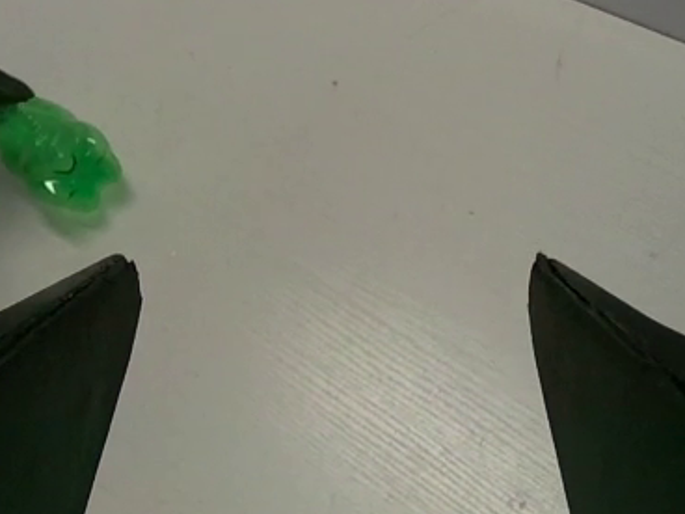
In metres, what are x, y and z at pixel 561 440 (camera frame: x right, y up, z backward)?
(0.038, -0.032, -0.129)

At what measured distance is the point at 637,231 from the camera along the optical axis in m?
0.48

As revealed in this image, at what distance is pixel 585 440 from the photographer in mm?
115

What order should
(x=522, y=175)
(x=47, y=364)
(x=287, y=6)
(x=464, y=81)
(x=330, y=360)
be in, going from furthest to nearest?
(x=287, y=6) > (x=464, y=81) > (x=522, y=175) > (x=330, y=360) > (x=47, y=364)

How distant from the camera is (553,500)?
1.389ft

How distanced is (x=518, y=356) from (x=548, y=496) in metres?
0.08

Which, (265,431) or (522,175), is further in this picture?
(522,175)

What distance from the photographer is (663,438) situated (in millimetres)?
85

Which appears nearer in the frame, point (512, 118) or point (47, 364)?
point (47, 364)

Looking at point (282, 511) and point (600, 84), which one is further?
point (600, 84)

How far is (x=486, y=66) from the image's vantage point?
55.3cm

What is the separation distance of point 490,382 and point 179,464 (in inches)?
7.71

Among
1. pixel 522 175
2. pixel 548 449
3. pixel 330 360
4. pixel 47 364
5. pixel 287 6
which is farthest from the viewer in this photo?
pixel 287 6

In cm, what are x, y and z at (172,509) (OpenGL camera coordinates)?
(-10.0, -14.8, -44.5)

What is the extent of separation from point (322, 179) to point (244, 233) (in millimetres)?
68

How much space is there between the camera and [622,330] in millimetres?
103

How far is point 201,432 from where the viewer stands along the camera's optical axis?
1.516 ft

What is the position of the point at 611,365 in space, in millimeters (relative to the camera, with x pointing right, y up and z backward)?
(37, -15, -102)

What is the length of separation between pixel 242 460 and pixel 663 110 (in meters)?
0.38

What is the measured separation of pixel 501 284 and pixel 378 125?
15.2 centimetres

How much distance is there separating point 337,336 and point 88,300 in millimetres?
357

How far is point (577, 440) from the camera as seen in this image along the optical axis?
0.12 meters

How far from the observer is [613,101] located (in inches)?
20.75
